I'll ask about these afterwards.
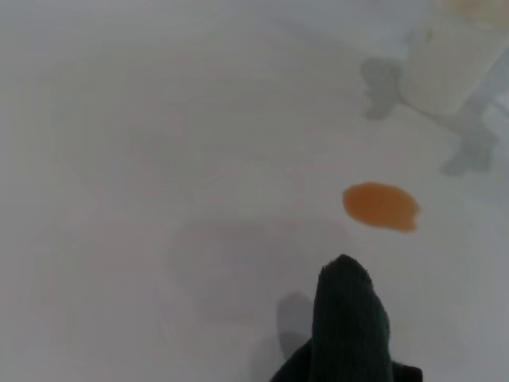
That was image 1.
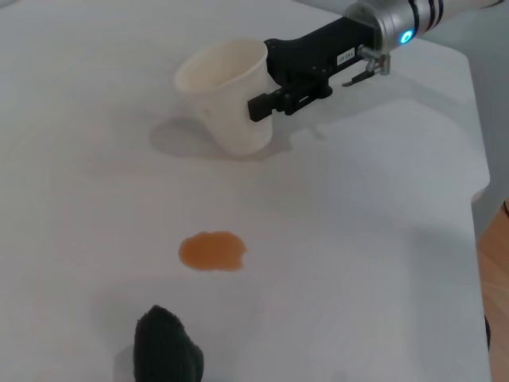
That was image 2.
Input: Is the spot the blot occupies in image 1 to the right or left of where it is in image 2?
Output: right
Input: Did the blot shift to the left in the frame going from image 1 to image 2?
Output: yes
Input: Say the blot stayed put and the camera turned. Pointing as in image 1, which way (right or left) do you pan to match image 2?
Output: right
